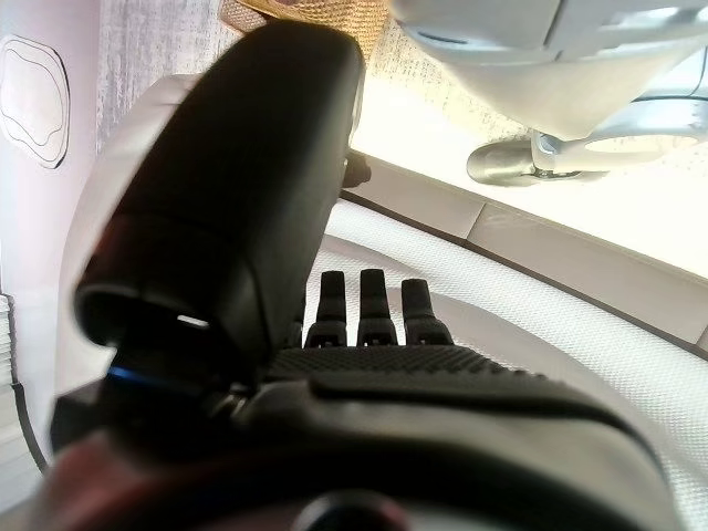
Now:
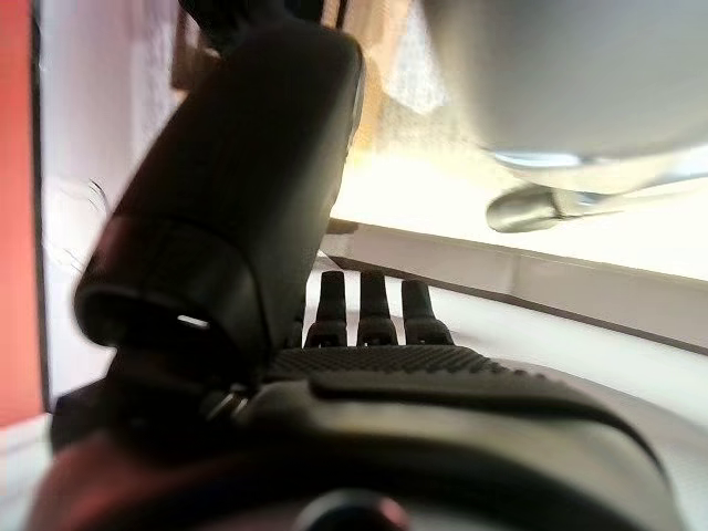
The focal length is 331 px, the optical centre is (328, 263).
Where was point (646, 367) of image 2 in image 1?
[576, 329]
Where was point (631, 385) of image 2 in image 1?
[558, 342]
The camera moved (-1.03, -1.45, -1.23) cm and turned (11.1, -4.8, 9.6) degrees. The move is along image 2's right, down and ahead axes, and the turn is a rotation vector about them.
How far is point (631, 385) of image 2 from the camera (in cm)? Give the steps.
Same point in image 1: (558, 342)
Lens distortion: small
Corrected for the turn = (558, 342) rotated by (-11.1, 4.8, -9.6) degrees = (635, 373)
Disparity in y = 373 - 385 = -12 px
Pixels from centre = 373 - 263 = 110 px
Depth = (focal length · move down - pixels from centre · move ahead) / disparity = (331 · (-1.45) - 110 · (-1.23)) / (-12) = (-479.95 - (-135.3)) / (-12) = -344.65 / (-12) = 28.7 cm
